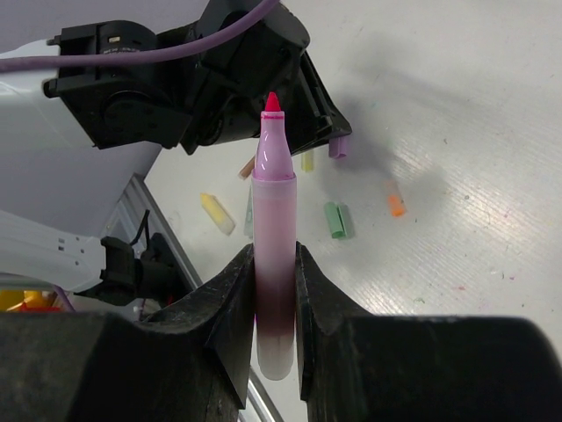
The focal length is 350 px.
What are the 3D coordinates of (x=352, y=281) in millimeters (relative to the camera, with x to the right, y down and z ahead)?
(72, 81, 385)

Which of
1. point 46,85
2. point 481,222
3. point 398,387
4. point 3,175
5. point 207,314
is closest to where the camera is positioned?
point 398,387

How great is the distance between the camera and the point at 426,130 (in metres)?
0.372

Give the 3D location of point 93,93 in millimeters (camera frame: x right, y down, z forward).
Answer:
(-123, -73, 216)

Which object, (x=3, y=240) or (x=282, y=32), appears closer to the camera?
(x=282, y=32)

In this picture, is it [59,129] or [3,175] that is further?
[3,175]

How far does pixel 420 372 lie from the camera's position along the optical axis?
0.031 meters

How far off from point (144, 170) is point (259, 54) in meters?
0.618

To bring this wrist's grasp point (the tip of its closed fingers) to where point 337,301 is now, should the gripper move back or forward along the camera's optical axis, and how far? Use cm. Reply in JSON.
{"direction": "back", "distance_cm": 6.4}

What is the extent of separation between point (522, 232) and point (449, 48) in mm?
214

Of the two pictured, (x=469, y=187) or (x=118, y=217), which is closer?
(x=469, y=187)

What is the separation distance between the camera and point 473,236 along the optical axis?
320 millimetres

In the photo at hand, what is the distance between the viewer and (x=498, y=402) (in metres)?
0.030

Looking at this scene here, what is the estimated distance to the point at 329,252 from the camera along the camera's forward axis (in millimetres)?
412

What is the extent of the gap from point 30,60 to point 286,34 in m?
0.163

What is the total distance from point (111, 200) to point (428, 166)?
2.231ft

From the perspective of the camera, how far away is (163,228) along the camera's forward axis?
63.5 centimetres

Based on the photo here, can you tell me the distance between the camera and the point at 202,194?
0.588 metres

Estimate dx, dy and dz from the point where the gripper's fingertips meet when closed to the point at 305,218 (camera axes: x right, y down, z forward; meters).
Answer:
(0.028, -0.007, 0.298)

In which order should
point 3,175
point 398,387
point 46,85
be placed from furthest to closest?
1. point 3,175
2. point 46,85
3. point 398,387

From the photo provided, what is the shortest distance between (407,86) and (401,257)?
0.646 feet

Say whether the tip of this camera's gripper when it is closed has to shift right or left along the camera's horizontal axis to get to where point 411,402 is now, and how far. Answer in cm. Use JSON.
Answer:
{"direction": "right", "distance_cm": 1.6}

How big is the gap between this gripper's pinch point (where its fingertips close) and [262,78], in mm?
153

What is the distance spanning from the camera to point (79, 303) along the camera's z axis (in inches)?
28.85

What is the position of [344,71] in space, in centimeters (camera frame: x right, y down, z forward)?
(7.6, -18.5, 46.2)

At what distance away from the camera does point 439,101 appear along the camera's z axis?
0.370 m

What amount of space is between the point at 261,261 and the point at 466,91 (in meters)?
0.335
